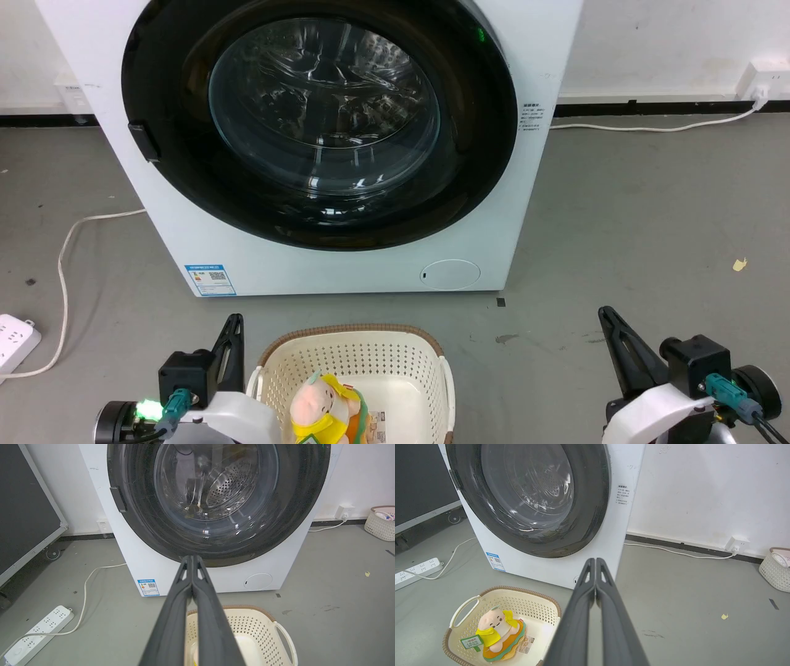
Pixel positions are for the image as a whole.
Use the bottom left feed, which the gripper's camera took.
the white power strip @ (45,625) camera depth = 22.9 inches
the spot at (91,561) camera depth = 36.6 inches
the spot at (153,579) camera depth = 22.9 inches
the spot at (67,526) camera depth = 39.0 inches
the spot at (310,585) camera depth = 27.0 inches
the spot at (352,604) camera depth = 23.3 inches
